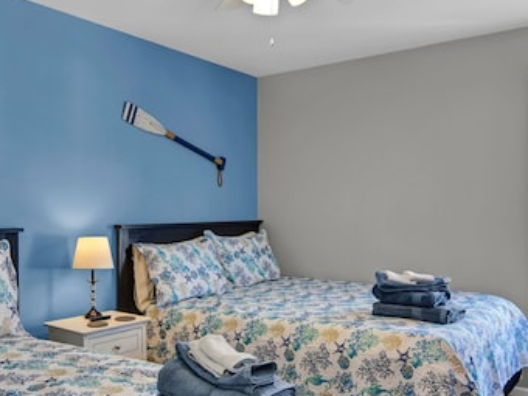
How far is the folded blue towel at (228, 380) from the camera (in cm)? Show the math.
Edges: (176, 358), (275, 381)
Actual span: about 28.4 cm
Apparent span = sqrt((275 - 176)^2 + (381 - 358)^2) = 102 px
Focal length: about 540 px
Depth = focal length * actual span / apparent span = 540 * 28.4 / 102 = 150.4 cm
